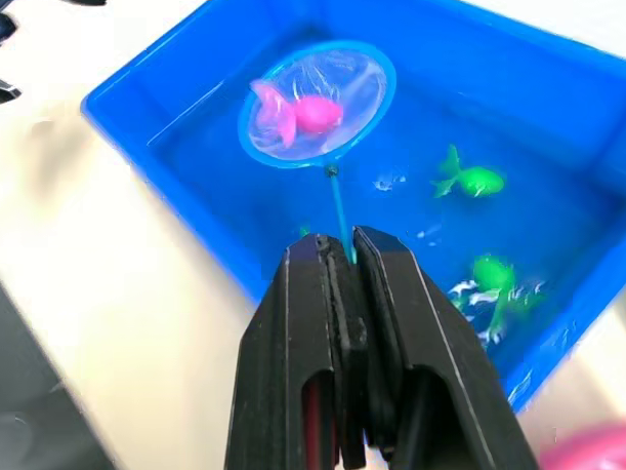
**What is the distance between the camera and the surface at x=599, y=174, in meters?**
About 0.206 meters.

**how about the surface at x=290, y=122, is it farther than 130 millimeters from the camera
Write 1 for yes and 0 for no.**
1

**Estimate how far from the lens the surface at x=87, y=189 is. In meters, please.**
About 0.344 meters.

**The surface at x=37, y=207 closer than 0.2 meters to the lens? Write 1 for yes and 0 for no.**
0

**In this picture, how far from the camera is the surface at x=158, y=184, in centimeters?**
About 21.5 centimeters.

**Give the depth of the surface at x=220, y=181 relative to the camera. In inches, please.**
About 11.1 inches.

